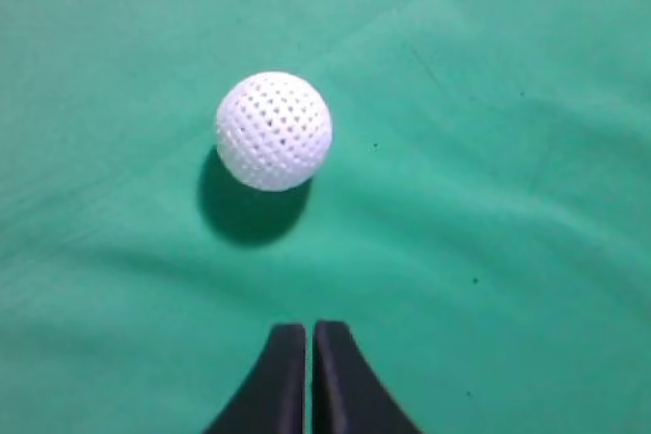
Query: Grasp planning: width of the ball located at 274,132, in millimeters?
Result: Approx. 39 mm
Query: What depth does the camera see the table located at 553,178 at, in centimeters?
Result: Approx. 24.2 cm
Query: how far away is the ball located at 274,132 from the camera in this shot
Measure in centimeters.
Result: Approx. 19.7 cm
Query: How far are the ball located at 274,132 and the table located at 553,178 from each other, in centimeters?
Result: Approx. 11.7 cm
